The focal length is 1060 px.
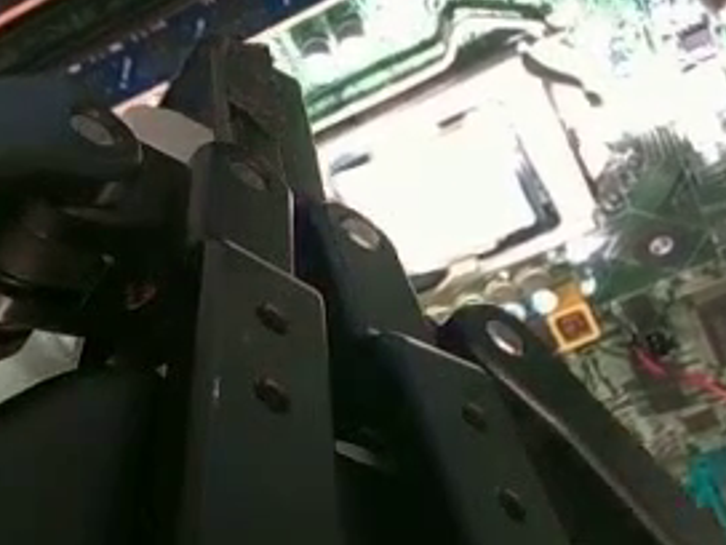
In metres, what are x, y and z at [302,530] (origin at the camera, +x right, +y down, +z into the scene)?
(-0.004, 0.017, 0.072)

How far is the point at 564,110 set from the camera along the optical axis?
21.4 centimetres

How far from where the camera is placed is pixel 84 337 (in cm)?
10.8

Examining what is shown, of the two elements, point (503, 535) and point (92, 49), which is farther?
point (92, 49)

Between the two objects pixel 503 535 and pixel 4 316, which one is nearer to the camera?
pixel 503 535

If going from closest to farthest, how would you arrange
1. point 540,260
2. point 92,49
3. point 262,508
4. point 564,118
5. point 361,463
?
point 262,508
point 361,463
point 92,49
point 564,118
point 540,260

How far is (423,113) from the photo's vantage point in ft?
0.687

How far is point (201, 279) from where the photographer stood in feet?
0.298

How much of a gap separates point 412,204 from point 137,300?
0.124 meters

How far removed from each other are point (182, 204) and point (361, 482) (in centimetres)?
3.5

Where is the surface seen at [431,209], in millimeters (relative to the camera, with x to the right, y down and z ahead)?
(14, -13, 222)

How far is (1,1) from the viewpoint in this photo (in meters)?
0.164

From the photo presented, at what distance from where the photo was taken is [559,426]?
11.1 centimetres

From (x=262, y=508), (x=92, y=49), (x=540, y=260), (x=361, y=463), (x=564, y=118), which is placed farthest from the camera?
(x=540, y=260)

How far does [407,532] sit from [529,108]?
138 millimetres

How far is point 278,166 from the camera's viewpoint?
129mm

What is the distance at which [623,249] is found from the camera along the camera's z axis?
239mm

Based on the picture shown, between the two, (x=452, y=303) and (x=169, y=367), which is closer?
(x=169, y=367)

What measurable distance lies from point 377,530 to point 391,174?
0.136m

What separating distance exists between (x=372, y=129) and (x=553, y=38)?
39 millimetres

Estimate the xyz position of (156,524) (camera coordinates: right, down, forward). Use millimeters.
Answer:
(-14, 17, 71)

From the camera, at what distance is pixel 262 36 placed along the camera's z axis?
6.50 inches
